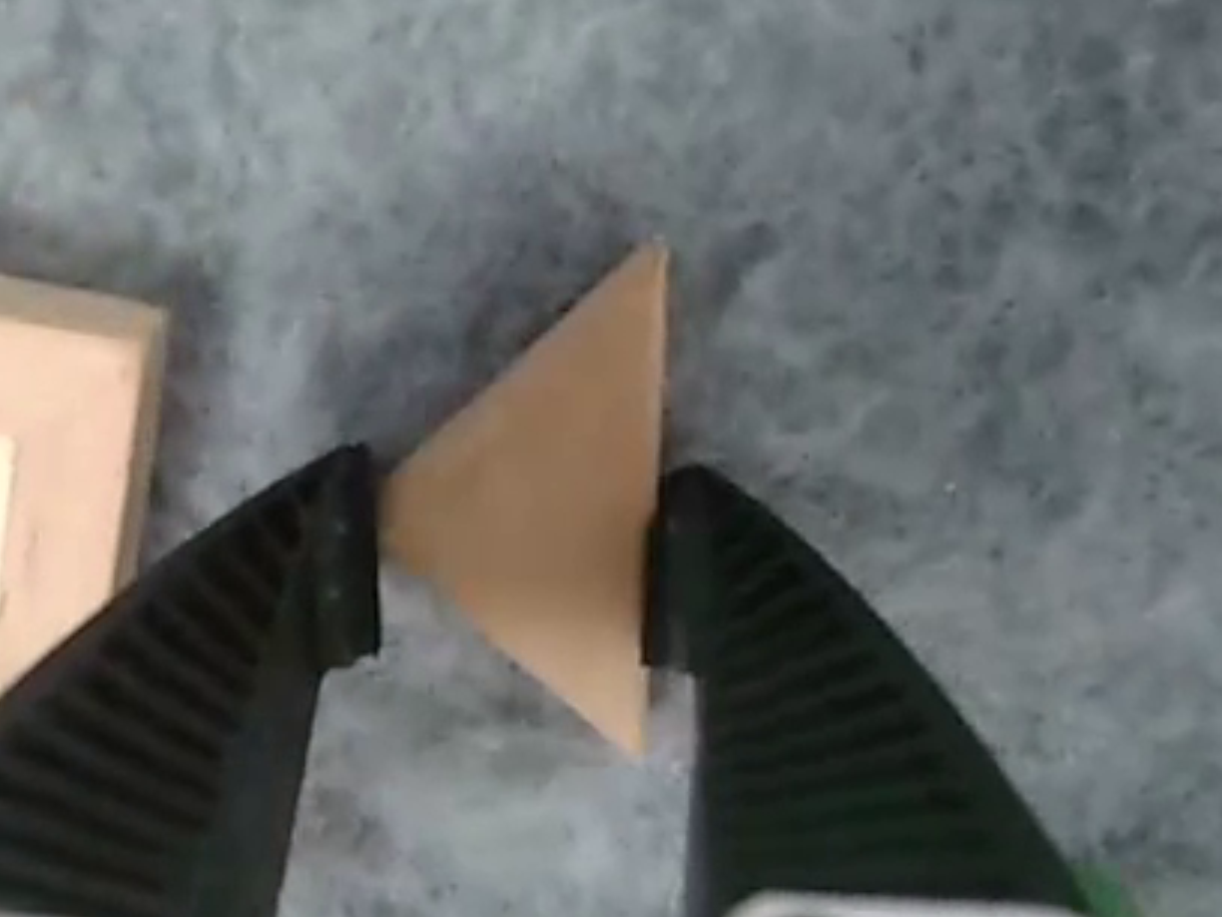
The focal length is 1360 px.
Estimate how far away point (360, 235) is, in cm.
11.5
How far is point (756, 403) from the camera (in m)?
0.118
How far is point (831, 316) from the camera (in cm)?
11.6
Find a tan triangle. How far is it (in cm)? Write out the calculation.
Pixel: (522, 504)
Edge pixels: (388, 484), (655, 499)
Size in the image = sqrt((655 - 388)**2 + (499 - 484)**2) = 267 px
Physical size ~ 2.3 cm
Depth = focal length * physical size / size in the image = 1360 * 2.3 / 267 = 11.7 cm
